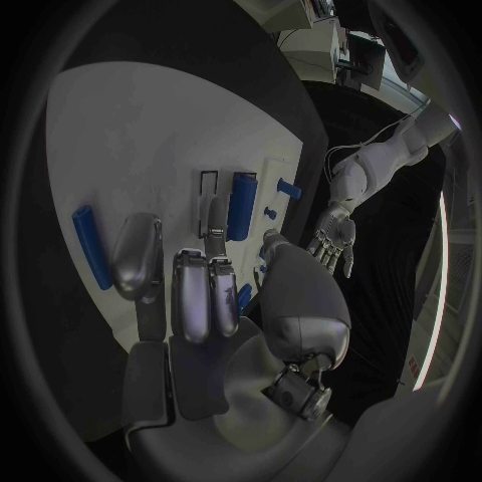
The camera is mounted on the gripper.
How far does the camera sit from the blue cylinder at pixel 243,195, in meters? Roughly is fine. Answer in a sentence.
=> Along the camera's viewing axis, the blue cylinder at pixel 243,195 is 0.14 m out.
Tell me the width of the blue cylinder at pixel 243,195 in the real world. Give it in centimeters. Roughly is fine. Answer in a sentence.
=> From the image, the width of the blue cylinder at pixel 243,195 is estimated at 3 cm.
